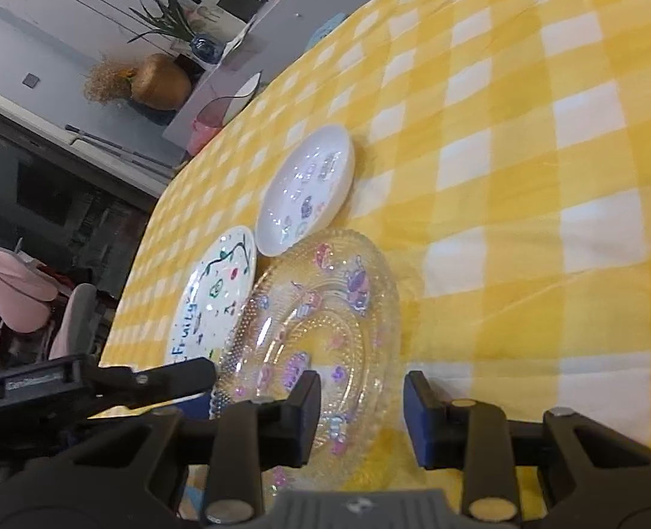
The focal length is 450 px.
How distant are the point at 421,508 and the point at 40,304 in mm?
2146

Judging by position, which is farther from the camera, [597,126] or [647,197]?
[597,126]

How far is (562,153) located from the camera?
150 mm

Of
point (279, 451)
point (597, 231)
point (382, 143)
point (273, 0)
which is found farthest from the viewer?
point (273, 0)

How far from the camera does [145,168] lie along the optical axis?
8.482 feet

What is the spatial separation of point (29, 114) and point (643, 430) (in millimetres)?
3032

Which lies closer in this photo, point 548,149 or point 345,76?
point 548,149

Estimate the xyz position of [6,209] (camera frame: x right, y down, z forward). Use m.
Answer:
(-2.319, -0.405, 2.638)

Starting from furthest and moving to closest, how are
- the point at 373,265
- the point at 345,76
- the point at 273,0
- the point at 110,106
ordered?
the point at 110,106, the point at 273,0, the point at 345,76, the point at 373,265

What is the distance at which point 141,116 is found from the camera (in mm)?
2528

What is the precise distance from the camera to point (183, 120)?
7.805ft

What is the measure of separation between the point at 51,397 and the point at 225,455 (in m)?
0.149

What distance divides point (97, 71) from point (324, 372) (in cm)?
274.3

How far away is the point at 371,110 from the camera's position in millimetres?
283

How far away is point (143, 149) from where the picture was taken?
256.9cm

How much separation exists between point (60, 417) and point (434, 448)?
181mm

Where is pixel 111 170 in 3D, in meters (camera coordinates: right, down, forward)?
(-1.336, -0.584, 2.525)

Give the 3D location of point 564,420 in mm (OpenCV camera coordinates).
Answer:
(50, 33, 81)

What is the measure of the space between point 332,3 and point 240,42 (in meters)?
0.473

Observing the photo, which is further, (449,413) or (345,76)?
(345,76)

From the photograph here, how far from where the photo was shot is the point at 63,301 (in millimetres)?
1797

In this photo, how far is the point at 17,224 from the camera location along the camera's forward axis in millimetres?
2715

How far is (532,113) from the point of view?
171 millimetres
